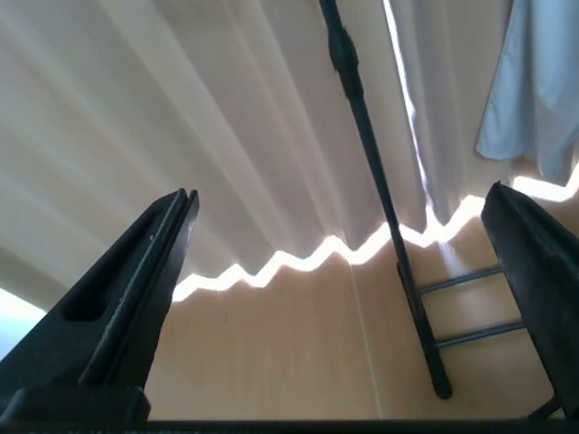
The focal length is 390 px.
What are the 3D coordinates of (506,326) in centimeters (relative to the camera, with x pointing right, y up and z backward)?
(54.2, -27.4, -95.1)

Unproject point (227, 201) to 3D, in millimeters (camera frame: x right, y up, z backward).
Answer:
(-170, 42, -1094)

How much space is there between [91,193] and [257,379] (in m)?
0.670

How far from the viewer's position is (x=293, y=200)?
3.626 feet

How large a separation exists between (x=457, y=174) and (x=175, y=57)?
2.505 feet

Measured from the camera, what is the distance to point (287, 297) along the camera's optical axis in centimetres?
124.1

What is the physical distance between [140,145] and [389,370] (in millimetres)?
817

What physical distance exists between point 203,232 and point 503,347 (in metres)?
0.849

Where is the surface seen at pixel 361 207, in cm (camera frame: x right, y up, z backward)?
(20.6, 2.7, -112.4)

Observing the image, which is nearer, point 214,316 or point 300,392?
point 300,392

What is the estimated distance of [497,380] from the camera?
2.924 ft

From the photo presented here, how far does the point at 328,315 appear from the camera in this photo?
1.153 meters

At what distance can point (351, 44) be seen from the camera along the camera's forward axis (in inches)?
17.93

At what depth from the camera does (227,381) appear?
3.796ft

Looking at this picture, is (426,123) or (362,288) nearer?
(426,123)

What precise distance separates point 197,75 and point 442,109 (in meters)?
0.538

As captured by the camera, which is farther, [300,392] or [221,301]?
[221,301]

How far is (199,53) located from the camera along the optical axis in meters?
0.755

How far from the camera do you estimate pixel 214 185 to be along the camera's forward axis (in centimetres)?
104.1

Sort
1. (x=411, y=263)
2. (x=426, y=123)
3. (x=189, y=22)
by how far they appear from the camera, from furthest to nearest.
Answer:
(x=411, y=263)
(x=426, y=123)
(x=189, y=22)

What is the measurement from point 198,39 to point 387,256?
0.793m

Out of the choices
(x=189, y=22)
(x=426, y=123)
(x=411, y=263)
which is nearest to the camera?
(x=189, y=22)

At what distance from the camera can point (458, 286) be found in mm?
1057
